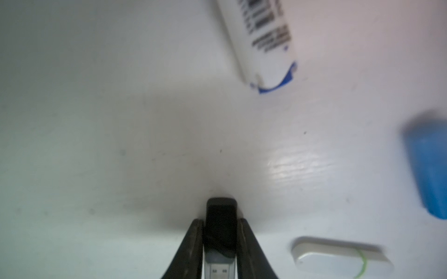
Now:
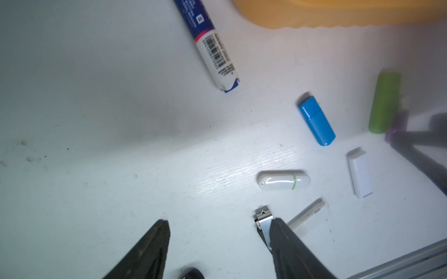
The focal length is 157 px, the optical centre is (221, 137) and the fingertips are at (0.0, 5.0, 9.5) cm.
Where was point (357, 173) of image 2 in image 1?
out of view
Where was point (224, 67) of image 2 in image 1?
[270, 30]
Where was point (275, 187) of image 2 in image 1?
[323, 268]
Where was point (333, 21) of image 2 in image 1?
out of view
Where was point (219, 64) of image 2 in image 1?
[257, 22]
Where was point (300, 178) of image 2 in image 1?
[374, 263]
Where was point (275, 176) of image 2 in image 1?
[327, 252]
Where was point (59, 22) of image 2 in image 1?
out of view
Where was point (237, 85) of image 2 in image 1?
[291, 79]
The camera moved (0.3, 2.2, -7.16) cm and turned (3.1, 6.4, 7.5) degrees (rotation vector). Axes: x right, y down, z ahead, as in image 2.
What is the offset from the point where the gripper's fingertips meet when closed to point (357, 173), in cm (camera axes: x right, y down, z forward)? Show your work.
Same point in image 1: out of view, so can't triangulate
Depth by eye ≈ 17.7 cm
Right of the camera ≈ 15.4 cm
Down from the camera ≈ 3.8 cm
Offset = (right, down, depth) − fingertips = (15.4, 3.8, 17.7) − (0.0, 5.0, 9.5) = (15.4, -1.2, 8.2) cm
Would closing now pinch that exact spot? no
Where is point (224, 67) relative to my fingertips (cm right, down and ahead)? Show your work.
Same point in image 1: (270, 30)
Lens distortion: small
With the camera's turn undone = (270, 30) rotated by (-3.1, -6.4, -7.5) degrees = (237, 40)
Disparity in y = 40 − 67 = -27 px
Pixels from centre = 40 − 137 = -97 px
Depth = (focal length × move down − pixels from centre × move ahead) / disparity = (157 × 2.2 − (-97) × (-7.16)) / (-27) = (345.4 − 694.52) / (-27) = -349.12 / (-27) = 12.9 cm
Right of the camera ≈ 0.2 cm
Down from the camera ≈ -5.5 cm
Offset = (right, down, depth) − fingertips = (0.2, -5.5, 12.9) − (0.0, 5.0, 9.5) = (0.2, -10.5, 3.4) cm
Would closing now pinch that exact spot? no
